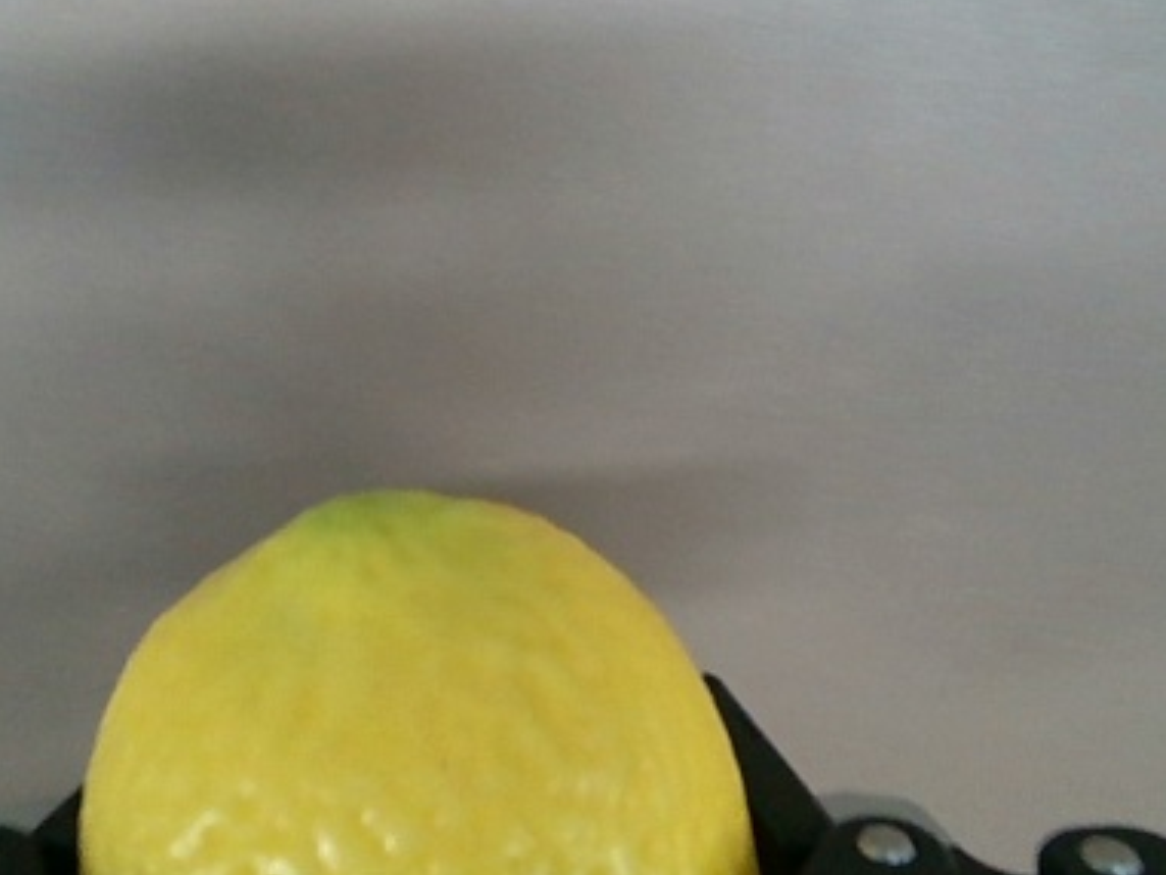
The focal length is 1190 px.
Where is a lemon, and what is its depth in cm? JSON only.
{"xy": [414, 760], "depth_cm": 10.5}
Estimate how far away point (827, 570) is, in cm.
23.7
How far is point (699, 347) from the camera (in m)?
0.227
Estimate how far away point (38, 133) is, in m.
0.223
